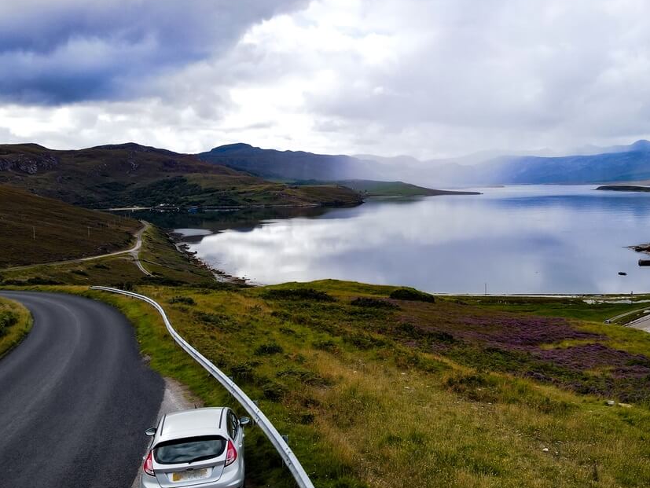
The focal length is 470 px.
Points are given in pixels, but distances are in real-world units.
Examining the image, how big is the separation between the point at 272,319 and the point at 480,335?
23.5 meters

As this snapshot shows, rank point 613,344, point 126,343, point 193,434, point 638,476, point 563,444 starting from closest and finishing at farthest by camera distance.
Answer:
point 193,434, point 638,476, point 563,444, point 126,343, point 613,344

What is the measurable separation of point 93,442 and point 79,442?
1.45 ft

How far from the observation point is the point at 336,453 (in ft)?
42.2

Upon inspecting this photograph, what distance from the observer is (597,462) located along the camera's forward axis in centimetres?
1439

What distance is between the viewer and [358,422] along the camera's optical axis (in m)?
16.2

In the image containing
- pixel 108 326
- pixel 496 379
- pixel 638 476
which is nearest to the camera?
pixel 638 476

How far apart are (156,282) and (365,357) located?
57.5 m

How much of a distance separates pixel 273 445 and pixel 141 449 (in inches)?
167

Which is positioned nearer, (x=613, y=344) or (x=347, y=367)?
(x=347, y=367)

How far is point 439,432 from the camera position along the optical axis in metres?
15.8

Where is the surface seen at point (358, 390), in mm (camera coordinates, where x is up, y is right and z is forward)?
(-6143, 1487, 19978)

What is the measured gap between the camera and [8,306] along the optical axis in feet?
139

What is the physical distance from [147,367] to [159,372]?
5.06 ft

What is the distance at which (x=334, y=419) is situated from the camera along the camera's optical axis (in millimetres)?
16242

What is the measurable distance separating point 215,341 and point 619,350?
38300mm

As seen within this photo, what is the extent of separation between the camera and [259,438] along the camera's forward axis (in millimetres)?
13938

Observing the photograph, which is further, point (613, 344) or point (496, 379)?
point (613, 344)

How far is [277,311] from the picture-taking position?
4374 cm

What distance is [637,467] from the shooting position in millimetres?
13800

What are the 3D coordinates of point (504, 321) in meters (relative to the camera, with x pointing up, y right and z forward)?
(-10.15, 23.44, 58.92)

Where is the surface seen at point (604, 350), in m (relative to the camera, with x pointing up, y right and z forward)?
(-10.37, 27.07, 43.04)

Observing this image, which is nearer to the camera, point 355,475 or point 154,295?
point 355,475
